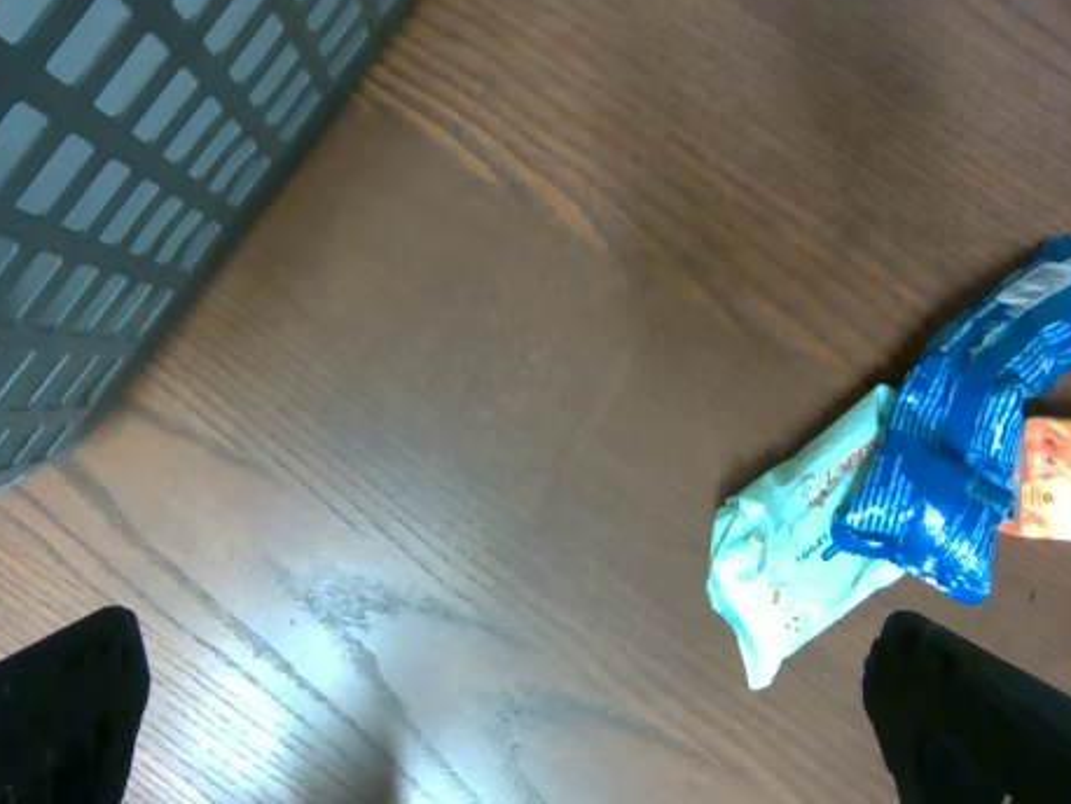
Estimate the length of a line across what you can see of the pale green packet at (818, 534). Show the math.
Real span ~ 6.7 cm
Edge pixels: (767, 472), (868, 595)
Span in the image = sqrt((868 - 767)**2 + (595 - 472)**2) = 159 px
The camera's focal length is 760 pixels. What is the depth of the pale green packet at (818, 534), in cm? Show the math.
Distance from the camera = focal length * real span / span in the image = 760 * 6.7 / 159 = 32.0 cm
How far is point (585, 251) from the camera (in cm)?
37.4
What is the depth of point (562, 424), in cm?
36.9
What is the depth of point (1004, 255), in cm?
36.3
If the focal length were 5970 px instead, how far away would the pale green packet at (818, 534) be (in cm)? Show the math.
Distance from the camera = focal length * real span / span in the image = 5970 * 6.7 / 159 = 251.6 cm
